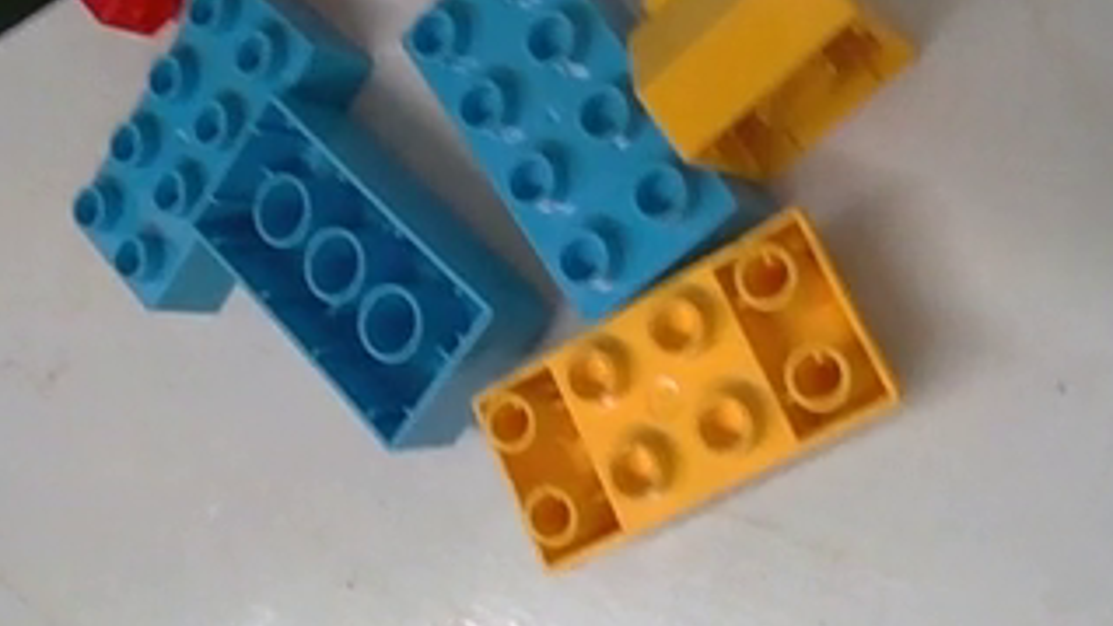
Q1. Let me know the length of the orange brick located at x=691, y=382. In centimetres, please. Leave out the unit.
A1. 6.0

